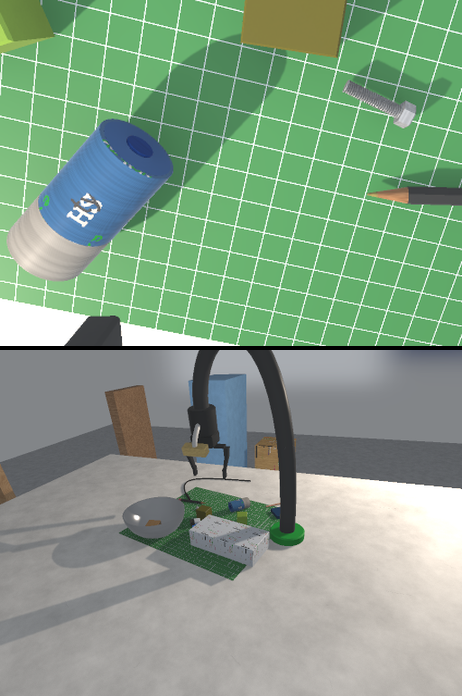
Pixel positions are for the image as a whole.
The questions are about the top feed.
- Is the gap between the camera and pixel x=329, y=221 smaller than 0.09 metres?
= No
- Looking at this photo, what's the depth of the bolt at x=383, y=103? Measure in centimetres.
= 18.0
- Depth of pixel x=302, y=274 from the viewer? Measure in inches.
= 8.7
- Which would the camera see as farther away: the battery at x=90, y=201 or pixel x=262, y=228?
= pixel x=262, y=228
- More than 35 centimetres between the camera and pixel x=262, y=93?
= No
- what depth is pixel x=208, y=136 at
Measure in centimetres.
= 20.4
